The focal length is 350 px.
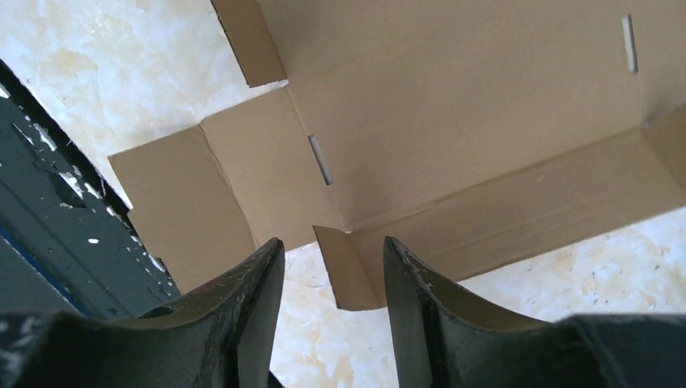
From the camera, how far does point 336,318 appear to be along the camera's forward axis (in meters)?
0.233

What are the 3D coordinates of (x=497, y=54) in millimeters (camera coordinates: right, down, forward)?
(82, -76, 185)

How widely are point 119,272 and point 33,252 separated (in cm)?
5.2

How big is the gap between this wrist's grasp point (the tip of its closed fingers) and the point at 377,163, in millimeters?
70

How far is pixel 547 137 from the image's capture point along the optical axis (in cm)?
19.9

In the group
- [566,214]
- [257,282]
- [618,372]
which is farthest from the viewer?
[566,214]

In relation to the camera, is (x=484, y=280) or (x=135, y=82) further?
(x=484, y=280)

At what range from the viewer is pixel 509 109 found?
19.4 cm

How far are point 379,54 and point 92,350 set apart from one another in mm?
180

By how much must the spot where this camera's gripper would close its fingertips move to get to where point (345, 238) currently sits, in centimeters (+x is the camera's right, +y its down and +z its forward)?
(0.6, 0.5, 6.2)

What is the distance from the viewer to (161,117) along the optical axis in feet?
0.635

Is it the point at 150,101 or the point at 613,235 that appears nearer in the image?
the point at 150,101

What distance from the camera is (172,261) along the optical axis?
21.8cm

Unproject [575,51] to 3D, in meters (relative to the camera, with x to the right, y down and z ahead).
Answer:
(0.125, -0.078, 0.185)

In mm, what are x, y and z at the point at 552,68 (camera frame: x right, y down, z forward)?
(114, -69, 188)

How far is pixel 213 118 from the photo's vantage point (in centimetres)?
19.4

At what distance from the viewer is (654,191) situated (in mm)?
209

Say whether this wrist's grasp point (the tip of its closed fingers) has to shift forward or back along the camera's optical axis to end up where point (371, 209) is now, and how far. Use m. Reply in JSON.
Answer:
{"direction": "forward", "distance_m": 0.061}

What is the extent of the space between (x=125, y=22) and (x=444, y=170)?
0.620 feet

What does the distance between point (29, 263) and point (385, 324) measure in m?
0.229

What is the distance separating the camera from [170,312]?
7.2 centimetres

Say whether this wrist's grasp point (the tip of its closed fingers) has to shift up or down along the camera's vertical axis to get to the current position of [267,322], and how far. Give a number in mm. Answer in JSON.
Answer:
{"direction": "down", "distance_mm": 19}

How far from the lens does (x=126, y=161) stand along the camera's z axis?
200mm

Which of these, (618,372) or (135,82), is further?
(135,82)

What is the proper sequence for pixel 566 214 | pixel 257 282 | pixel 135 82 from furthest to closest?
pixel 566 214, pixel 135 82, pixel 257 282

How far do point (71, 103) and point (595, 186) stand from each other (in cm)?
30.5

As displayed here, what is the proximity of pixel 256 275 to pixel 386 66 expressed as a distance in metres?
0.135
